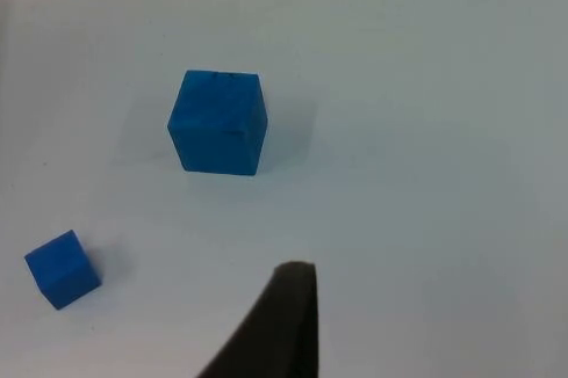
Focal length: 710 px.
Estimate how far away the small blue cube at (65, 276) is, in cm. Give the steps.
True size ≈ 3.7 cm
Edges: (46, 243), (78, 298)
Apparent size = sqrt((78 - 46)^2 + (298 - 243)^2) = 64 px
Distance = focal length * true size / apparent size = 710 * 3.7 / 64 = 41.0 cm
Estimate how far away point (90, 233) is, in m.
0.448
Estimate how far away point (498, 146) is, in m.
0.479
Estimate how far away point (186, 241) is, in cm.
44.1
